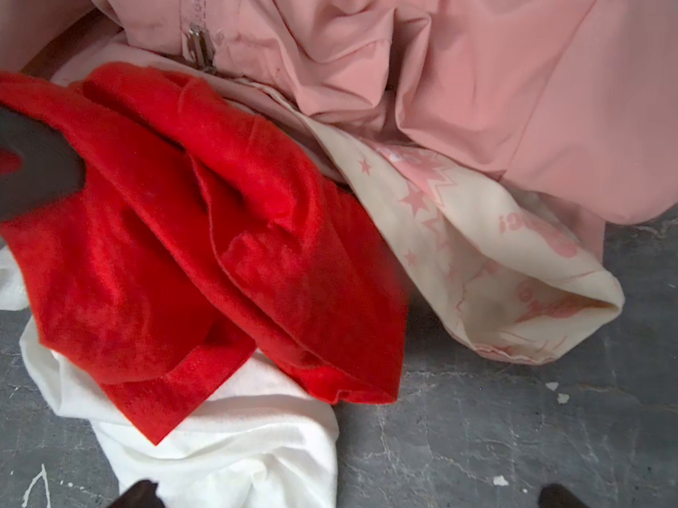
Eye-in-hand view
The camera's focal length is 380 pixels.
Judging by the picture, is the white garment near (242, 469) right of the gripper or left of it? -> left
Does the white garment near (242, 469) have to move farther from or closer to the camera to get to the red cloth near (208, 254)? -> closer
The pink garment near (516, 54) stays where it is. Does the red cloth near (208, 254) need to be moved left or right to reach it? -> right
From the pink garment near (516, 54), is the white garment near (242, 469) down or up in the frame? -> down
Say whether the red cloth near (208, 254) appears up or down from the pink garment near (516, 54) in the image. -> down
